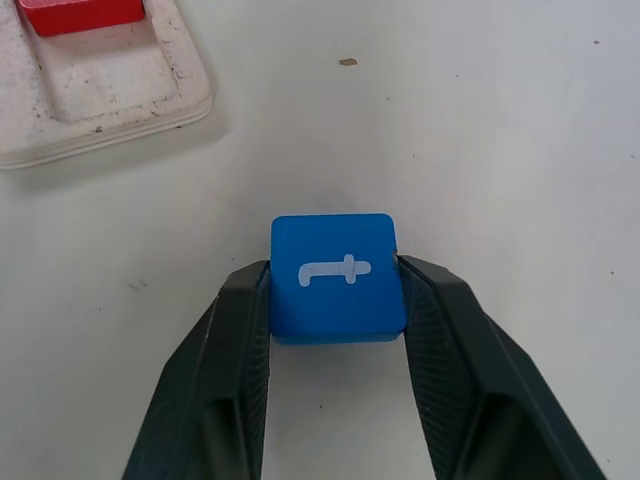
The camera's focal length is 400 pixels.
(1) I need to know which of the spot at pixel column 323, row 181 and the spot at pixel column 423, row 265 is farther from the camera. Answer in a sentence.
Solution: Looking at the spot at pixel column 323, row 181 and the spot at pixel column 423, row 265, the one further back is the spot at pixel column 323, row 181.
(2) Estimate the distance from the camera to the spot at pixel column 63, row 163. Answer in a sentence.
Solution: The camera is separated from the spot at pixel column 63, row 163 by 114 mm.
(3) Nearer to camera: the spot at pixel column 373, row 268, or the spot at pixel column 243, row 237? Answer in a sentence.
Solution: Of the spot at pixel column 243, row 237 and the spot at pixel column 373, row 268, the one nearer the lens is the spot at pixel column 373, row 268.
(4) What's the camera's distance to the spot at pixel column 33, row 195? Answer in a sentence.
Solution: Along the camera's viewing axis, the spot at pixel column 33, row 195 is 110 mm out.
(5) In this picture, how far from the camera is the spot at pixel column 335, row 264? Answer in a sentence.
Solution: The range from the camera to the spot at pixel column 335, row 264 is 94 mm.
